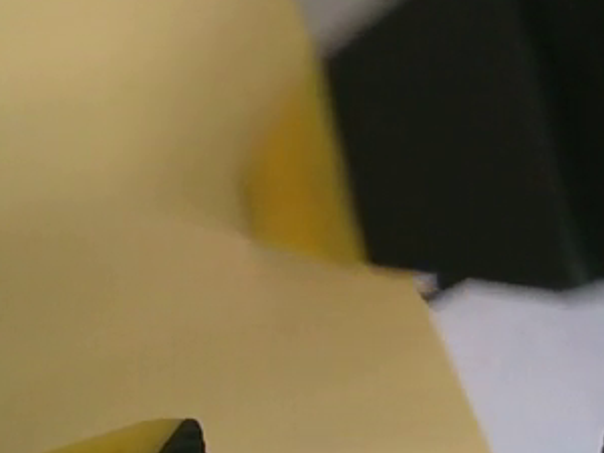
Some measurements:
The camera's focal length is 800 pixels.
Input: Identify the one closer to the camera: the point at 399,11 or the point at 313,248.
Output: point at 399,11
Input: Where along the depth axis is the point at 492,13, counting from the camera in inches?
Output: 4.4
Input: If I'm looking through this camera, how far away is the point at 532,248 in inches?
Output: 4.4
Input: What's the camera depth reading for the point at 596,417 in inches?
Output: 8.0
Input: Estimate the real-world distance between the point at 313,248 and the point at 532,248. In inches, please.
Output: 1.7
Input: What's the depth of the point at 198,294 in this frame in inches?
Output: 6.9
Input: So how far away from us is the point at 188,65 in this picture in inches?
Output: 7.2
